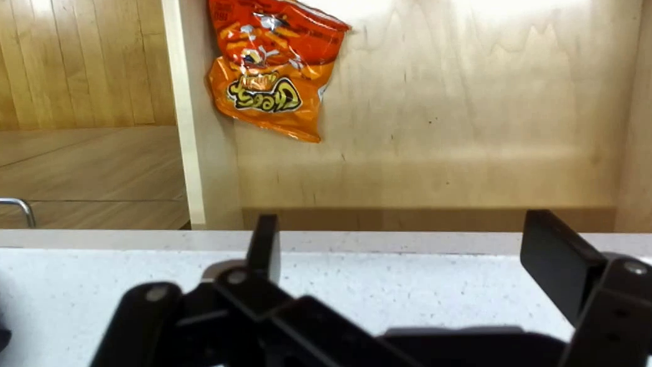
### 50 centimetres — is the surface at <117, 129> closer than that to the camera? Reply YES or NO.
NO

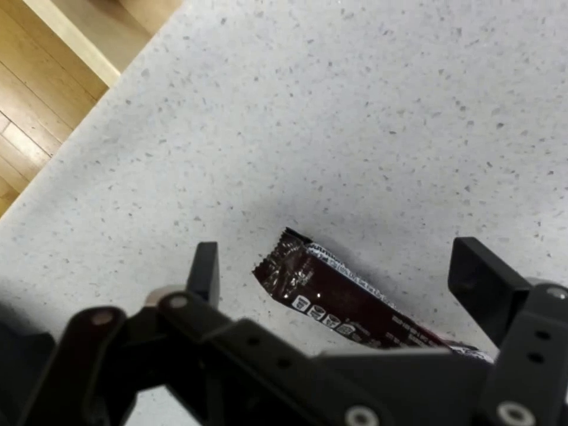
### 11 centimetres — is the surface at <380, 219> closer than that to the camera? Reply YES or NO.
NO

